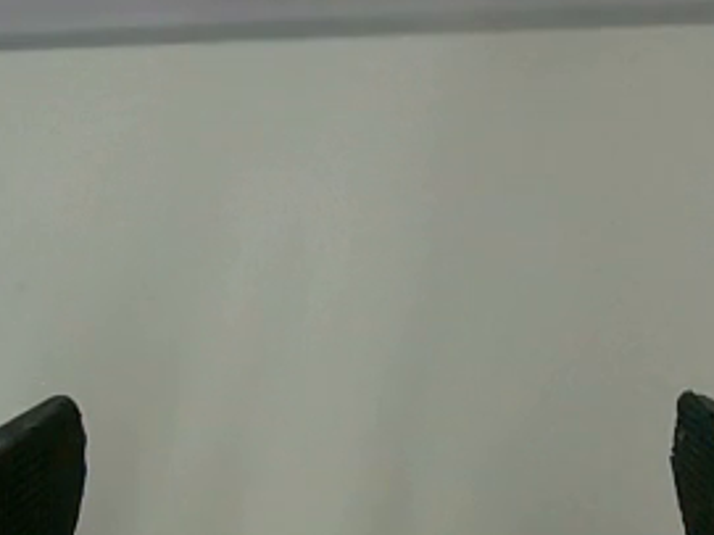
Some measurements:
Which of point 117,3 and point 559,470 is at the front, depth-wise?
point 559,470

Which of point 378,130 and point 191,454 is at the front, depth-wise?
point 191,454

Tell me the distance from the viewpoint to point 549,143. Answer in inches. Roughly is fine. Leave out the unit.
23

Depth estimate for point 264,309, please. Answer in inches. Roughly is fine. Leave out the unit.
23

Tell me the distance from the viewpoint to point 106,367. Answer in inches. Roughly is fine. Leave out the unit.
23

